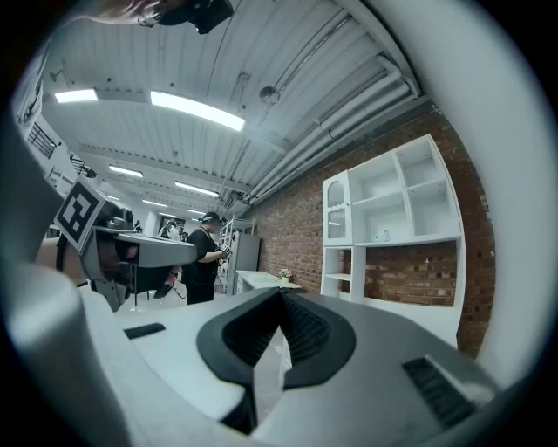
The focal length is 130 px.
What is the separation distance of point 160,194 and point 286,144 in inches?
191.42

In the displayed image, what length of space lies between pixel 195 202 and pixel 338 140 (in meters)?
4.781

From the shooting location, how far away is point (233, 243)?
2887mm

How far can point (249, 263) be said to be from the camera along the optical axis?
109.61 inches

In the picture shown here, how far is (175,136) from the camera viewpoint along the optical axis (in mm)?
1779

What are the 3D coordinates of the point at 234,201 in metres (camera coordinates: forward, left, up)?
(3.933, 1.426, 0.657)

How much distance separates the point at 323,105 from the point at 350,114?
437 millimetres

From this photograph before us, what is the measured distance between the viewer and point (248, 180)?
10.645ft

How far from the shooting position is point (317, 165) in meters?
1.868

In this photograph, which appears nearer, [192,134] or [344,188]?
[344,188]

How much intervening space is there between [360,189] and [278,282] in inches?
60.59

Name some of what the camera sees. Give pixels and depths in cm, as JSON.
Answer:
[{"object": "pack", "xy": [380, 235], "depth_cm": 75.2}]

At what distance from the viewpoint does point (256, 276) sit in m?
2.025

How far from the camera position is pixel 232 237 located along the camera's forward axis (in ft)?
9.908

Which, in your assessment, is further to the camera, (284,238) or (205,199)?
(205,199)

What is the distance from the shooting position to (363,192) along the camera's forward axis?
1120 millimetres

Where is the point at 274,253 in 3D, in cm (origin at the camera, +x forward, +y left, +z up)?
(244.6, 10.9, -59.2)

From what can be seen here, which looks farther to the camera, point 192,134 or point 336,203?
point 192,134
